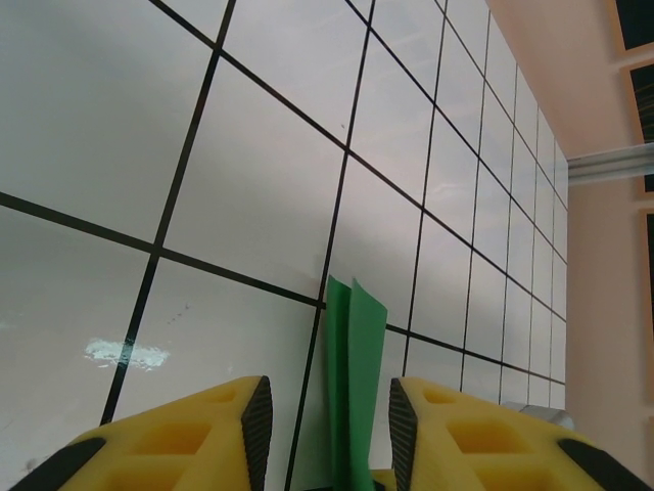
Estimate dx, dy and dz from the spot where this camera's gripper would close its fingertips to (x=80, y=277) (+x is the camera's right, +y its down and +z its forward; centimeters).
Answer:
(-8.8, -2.4, 4.8)

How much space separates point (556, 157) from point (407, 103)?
19.44 inches

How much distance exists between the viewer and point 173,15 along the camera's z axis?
17.4 centimetres

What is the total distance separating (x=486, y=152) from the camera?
1.452ft

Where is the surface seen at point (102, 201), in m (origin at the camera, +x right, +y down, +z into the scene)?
(-0.082, -0.017, 0.149)

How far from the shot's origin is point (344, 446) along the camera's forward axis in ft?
0.772

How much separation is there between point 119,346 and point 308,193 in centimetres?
12.4

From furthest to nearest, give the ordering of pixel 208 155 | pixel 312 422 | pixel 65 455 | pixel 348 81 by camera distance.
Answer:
pixel 348 81, pixel 312 422, pixel 208 155, pixel 65 455

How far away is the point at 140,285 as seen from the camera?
15.7cm

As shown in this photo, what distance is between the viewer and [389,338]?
0.926 ft

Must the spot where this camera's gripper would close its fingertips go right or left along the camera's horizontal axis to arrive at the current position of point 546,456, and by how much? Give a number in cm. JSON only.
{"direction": "right", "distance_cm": 3.1}

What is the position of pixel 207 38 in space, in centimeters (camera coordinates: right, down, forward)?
(-5.4, -9.7, 18.6)

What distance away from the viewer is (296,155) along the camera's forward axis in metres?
0.225

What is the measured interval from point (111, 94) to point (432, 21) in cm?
30.9

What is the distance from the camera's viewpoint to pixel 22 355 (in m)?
0.128

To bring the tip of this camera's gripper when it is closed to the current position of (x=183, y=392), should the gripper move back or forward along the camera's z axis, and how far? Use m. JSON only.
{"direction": "forward", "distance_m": 0.074}

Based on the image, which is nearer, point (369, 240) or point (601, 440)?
point (369, 240)

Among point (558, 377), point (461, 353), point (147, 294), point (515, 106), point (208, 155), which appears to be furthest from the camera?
point (558, 377)

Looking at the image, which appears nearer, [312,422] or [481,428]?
[481,428]

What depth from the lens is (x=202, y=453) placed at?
61 millimetres

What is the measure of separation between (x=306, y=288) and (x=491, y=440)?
16.0cm

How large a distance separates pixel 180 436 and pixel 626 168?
89.3cm

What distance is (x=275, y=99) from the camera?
215 millimetres

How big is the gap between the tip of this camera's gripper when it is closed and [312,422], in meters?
0.143

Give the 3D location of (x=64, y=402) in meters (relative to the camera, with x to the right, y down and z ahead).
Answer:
(-0.088, 0.053, 0.136)

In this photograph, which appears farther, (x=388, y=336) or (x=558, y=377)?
(x=558, y=377)

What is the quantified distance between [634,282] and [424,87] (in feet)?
1.904
